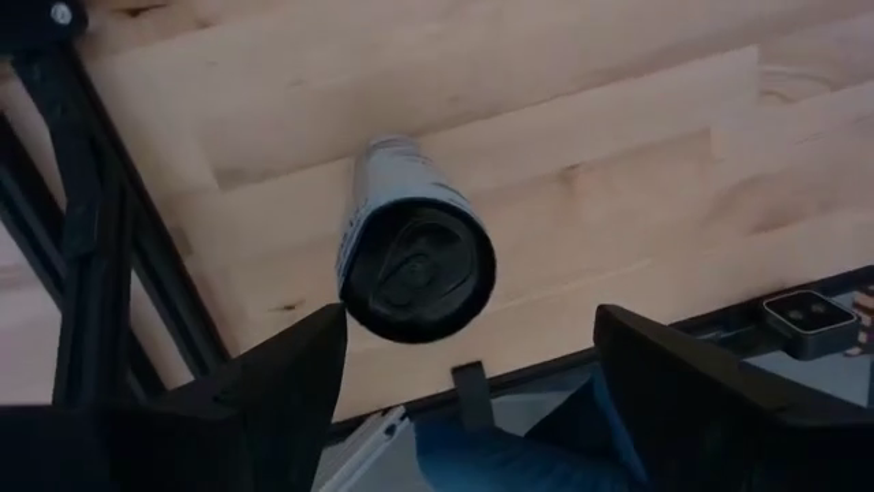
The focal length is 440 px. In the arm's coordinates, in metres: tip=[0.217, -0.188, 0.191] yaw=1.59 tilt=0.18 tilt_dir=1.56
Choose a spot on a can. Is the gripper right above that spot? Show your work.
Can: at (417, 265)
Where the gripper would land: (446, 260)
Error right in the picture ≈ -0.010 m
Error up in the picture ≈ -0.001 m
Picture right, in the arm's axes = (cos(yaw), sin(yaw)) = (cos(1.59), sin(1.59)) = (-0.019, 1.000)
Picture up, in the arm's axes = (-sin(yaw), cos(yaw)) = (-1.000, -0.019)
Move = error right × picture right + error up × picture up = -0.010 × (-0.019, 1.000) + (-0.001) × (-1.000, -0.019) = (0.001, -0.010) m
Goal = tip + move = (0.217, -0.188) + (0.001, -0.010) = (0.218, -0.198) m
Distance to move = √(0.001² + (-0.010)²) = 0.010 m
Lined up (within 0.02 m)? 0.010 < 0.02, so yes
